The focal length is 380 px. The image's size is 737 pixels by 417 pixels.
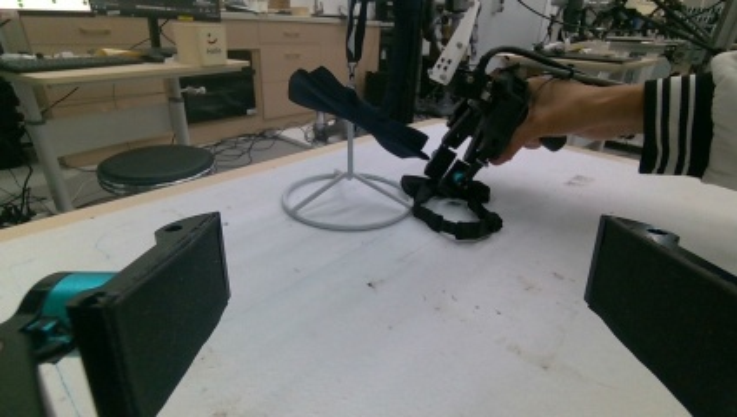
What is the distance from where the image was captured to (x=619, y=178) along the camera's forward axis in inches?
19.72

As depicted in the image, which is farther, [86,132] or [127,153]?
[86,132]

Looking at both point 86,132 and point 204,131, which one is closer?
point 86,132

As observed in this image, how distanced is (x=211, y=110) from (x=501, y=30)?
2718mm

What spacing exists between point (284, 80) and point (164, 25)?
1128mm

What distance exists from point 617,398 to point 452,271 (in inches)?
5.02

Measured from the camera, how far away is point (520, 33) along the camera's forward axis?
351.0 centimetres

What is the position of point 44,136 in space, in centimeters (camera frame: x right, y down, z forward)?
(-121.1, -26.9, 139.7)

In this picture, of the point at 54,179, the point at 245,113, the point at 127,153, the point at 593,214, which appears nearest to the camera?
the point at 593,214

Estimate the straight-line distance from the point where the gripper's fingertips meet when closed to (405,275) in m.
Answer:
0.179

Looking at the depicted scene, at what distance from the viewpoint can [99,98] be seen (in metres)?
2.027

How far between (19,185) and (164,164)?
1436mm

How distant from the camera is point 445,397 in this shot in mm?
193

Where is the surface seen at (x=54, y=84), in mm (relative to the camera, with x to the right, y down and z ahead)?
(-897, -355, 1069)

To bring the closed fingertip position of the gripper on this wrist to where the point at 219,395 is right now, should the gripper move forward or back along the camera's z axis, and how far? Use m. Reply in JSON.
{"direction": "forward", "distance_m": 0.075}

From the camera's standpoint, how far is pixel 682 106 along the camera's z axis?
1.037ft

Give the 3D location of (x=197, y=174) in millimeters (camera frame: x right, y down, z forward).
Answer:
(-497, -98, 1090)

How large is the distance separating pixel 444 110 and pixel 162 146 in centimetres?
277.9

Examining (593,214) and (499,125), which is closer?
(499,125)

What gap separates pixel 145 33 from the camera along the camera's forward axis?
216.3cm

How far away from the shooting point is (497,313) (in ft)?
0.826

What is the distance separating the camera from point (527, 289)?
0.276m

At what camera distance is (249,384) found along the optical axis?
0.638ft

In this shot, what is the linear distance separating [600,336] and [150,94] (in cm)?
252.9

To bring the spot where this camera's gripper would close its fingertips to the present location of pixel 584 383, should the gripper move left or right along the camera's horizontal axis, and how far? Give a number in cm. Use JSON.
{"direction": "right", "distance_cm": 10.8}

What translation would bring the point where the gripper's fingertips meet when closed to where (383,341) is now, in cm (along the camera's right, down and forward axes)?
(-0.1, 7.2, 11.2)

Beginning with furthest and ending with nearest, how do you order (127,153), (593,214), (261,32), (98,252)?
(261,32)
(127,153)
(593,214)
(98,252)
